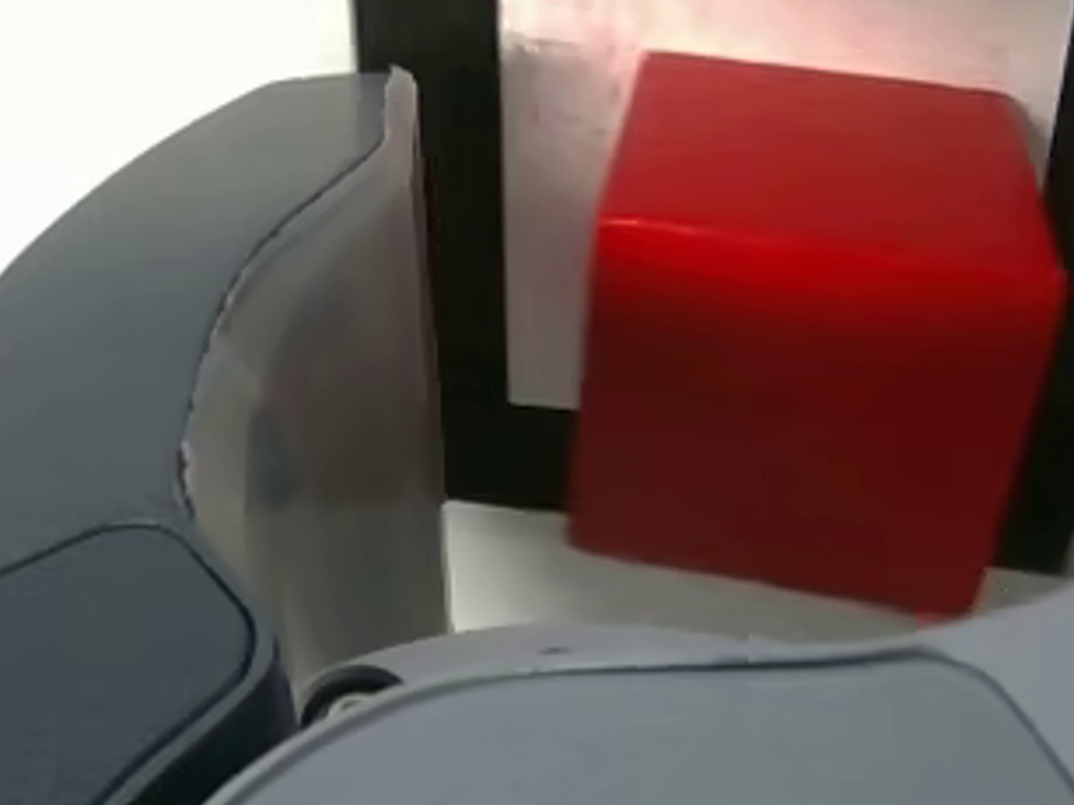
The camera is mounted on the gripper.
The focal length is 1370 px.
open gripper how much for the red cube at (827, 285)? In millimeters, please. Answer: 40 millimeters.
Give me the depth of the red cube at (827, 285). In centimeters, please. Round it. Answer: 12 centimeters.
